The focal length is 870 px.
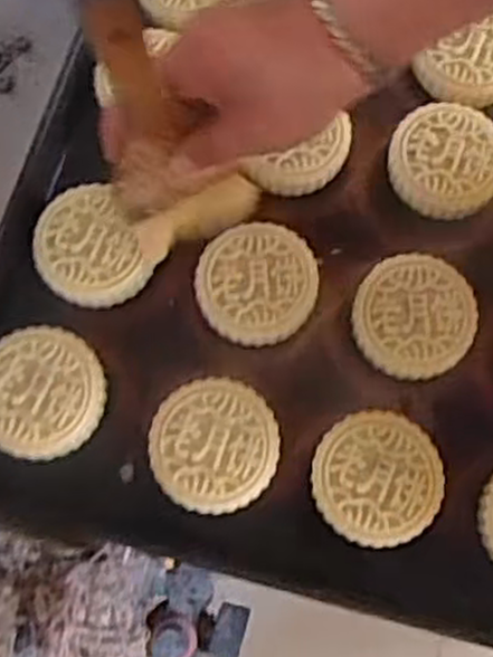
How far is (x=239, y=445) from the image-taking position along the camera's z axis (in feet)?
1.623

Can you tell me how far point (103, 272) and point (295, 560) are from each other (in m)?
0.196

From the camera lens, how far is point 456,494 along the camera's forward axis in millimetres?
509

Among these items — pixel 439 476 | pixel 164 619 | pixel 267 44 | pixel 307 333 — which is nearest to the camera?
pixel 267 44

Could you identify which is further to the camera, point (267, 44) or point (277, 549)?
point (277, 549)

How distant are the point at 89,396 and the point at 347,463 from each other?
0.150 meters

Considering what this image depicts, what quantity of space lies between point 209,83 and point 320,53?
2.13 inches

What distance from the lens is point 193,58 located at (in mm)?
391

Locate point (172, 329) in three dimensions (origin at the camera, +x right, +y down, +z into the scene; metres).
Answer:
(-0.044, 0.000, 0.532)

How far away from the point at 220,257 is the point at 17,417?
0.145 meters

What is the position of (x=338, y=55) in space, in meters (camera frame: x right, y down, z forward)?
(0.043, -0.128, 0.394)

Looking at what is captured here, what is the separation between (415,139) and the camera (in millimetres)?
529

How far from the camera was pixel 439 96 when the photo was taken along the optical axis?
547mm

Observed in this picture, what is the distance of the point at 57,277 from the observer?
1.700 feet

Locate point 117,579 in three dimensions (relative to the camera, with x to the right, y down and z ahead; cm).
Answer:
(-7.3, 14.2, 52.1)

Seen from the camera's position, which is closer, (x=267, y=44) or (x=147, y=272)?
(x=267, y=44)

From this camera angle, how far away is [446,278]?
511 mm

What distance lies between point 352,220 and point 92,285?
16.6cm

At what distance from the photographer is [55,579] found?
508mm

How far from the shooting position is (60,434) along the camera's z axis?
0.499 m

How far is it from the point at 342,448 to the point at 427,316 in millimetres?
91

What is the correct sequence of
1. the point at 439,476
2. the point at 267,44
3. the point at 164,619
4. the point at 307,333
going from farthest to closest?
the point at 164,619 → the point at 307,333 → the point at 439,476 → the point at 267,44

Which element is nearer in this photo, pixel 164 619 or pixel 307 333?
pixel 307 333
